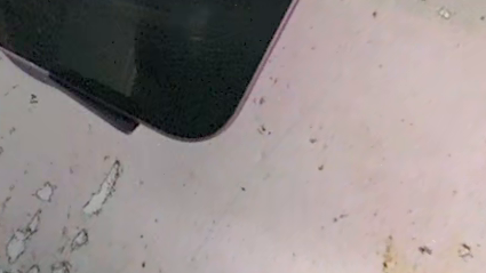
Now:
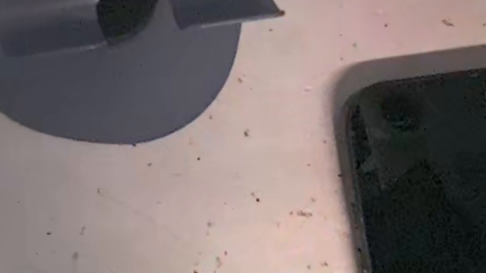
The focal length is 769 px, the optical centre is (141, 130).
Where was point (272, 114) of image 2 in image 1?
out of view
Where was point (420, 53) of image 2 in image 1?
out of view
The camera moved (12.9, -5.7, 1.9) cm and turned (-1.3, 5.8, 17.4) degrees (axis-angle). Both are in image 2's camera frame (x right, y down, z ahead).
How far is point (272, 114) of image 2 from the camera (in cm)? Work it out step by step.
Match in image 1: out of view, so can't triangulate
Depth by eye ≈ 22.3 cm
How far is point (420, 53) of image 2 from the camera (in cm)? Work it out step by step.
Match in image 1: out of view, so can't triangulate
Depth by eye ≈ 23.1 cm
